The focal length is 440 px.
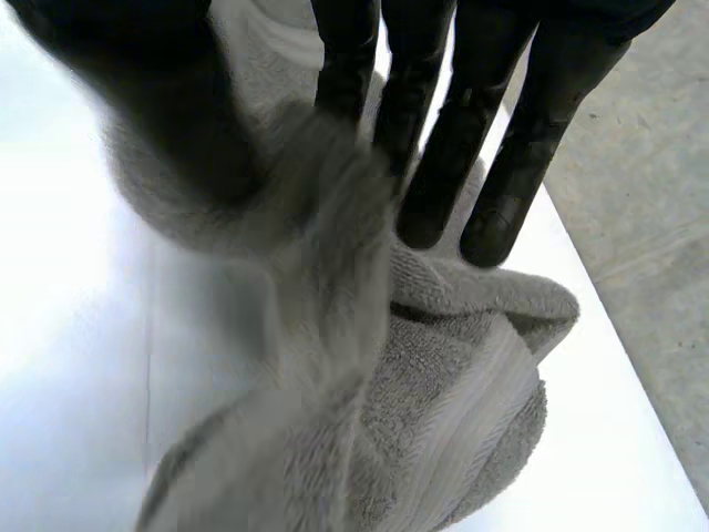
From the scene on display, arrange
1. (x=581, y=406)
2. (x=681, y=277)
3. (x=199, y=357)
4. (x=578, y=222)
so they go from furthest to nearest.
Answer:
(x=578, y=222) > (x=681, y=277) > (x=581, y=406) > (x=199, y=357)

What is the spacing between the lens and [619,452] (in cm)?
39.7

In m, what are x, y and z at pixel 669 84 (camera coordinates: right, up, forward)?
(0.397, 0.221, 0.537)

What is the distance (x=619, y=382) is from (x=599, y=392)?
0.201ft

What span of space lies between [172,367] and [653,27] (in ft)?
2.284

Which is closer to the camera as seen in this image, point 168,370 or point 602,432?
point 168,370

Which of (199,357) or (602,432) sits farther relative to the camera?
(602,432)

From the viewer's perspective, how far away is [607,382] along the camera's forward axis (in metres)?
0.453

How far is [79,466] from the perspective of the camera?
157 mm

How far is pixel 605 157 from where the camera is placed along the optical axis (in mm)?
586

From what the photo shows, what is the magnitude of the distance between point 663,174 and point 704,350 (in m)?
0.212

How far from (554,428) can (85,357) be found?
338mm

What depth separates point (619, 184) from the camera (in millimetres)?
566

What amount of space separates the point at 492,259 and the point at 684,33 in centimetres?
62.8

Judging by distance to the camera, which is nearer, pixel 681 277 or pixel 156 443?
pixel 156 443

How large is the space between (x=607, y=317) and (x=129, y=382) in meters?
0.556

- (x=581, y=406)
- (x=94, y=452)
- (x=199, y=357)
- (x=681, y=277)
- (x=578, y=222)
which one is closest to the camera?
(x=94, y=452)

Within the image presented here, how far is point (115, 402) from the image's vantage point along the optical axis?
17.3cm

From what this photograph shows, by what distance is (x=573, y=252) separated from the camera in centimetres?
58.5

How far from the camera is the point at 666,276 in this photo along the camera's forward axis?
51.0 centimetres

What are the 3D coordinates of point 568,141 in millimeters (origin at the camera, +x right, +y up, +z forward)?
(317, 176, 629)

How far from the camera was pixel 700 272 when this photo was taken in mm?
485

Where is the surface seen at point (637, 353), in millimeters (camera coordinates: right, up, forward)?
(345, -109, 520)
